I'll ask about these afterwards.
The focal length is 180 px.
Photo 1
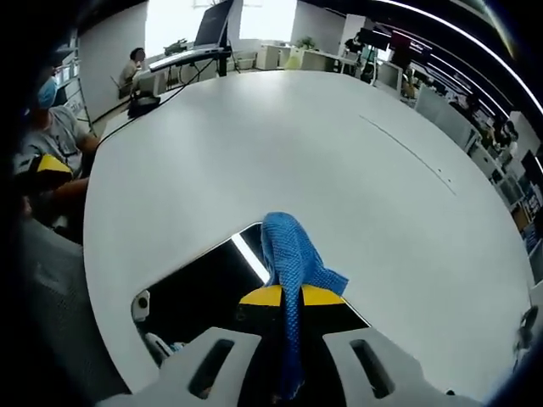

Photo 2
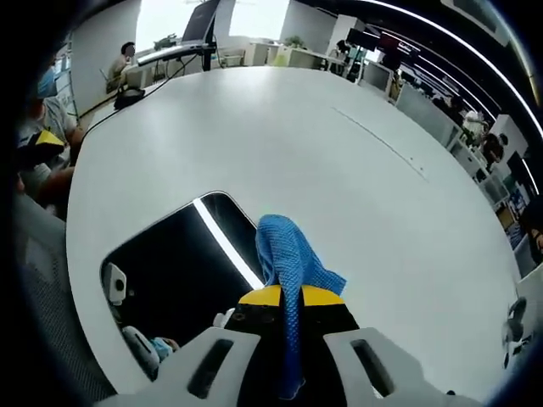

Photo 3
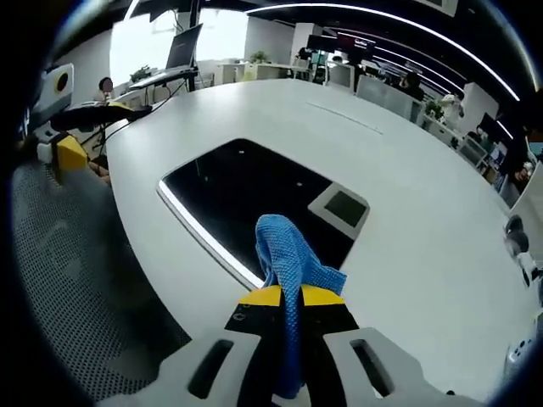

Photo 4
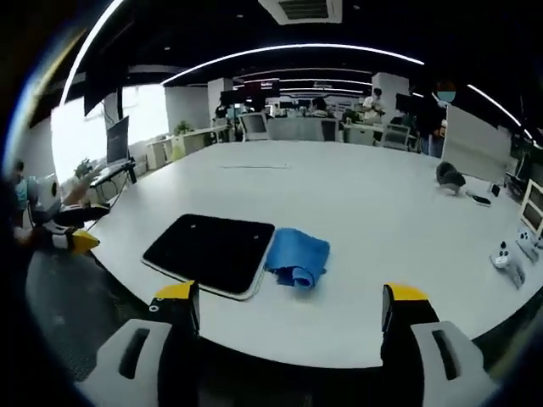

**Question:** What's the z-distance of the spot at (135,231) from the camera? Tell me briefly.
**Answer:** Looks like 32.5 cm.

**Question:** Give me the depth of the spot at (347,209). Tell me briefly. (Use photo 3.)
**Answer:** Estimated at 19.2 cm.

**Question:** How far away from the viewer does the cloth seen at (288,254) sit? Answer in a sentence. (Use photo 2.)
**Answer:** That's 10.8 cm.

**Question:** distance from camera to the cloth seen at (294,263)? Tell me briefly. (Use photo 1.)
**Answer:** Roughly 10.5 cm from the viewpoint.

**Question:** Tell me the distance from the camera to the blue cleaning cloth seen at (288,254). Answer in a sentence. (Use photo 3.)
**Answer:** I'd estimate 10.9 cm.

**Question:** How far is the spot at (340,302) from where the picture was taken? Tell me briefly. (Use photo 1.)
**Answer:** 8.2 cm or so.

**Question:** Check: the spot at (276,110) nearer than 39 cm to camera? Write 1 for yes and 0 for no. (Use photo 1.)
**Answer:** 1

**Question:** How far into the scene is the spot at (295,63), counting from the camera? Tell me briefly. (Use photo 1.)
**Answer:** 265.9 cm, roughly.

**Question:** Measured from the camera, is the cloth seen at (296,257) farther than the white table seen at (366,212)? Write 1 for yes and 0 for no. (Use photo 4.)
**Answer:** 0

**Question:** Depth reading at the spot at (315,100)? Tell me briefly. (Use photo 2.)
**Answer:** Maybe 39.2 cm.

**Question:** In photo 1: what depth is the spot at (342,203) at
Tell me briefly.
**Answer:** About 18.6 cm.

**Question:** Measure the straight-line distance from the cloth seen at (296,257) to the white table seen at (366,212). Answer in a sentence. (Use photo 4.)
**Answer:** I get 22.3 cm.

